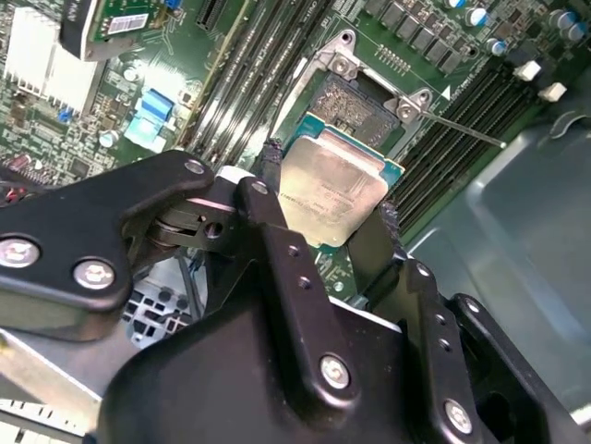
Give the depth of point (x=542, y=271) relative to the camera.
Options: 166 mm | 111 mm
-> 166 mm
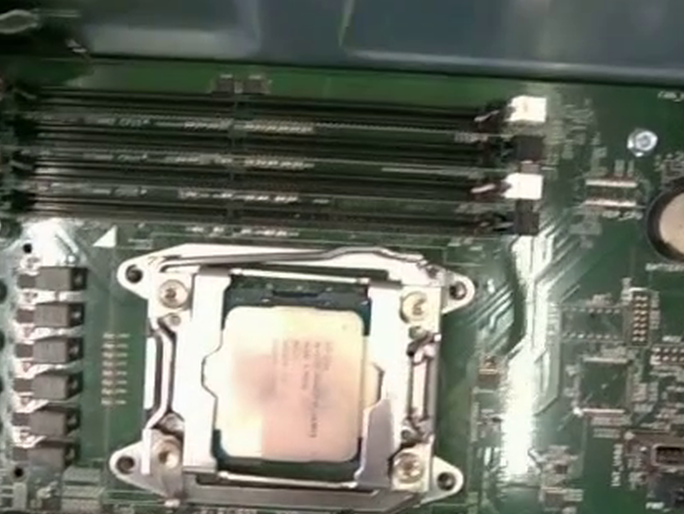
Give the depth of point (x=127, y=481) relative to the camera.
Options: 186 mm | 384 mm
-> 186 mm
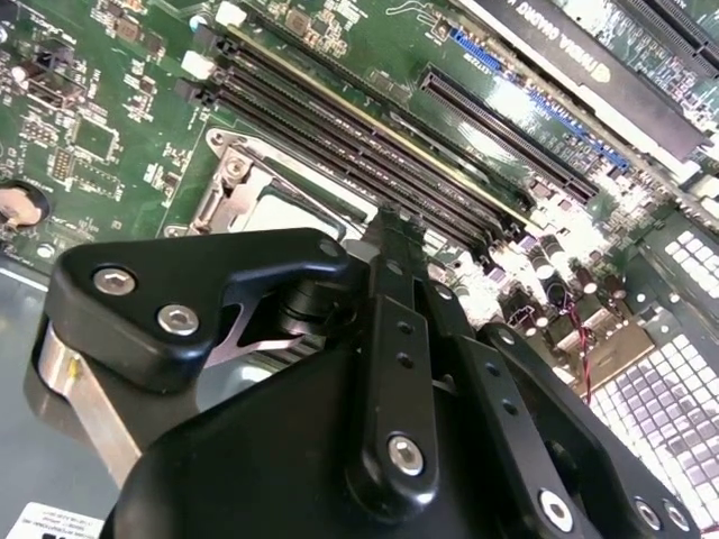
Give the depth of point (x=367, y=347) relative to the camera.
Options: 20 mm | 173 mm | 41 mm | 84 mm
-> 84 mm
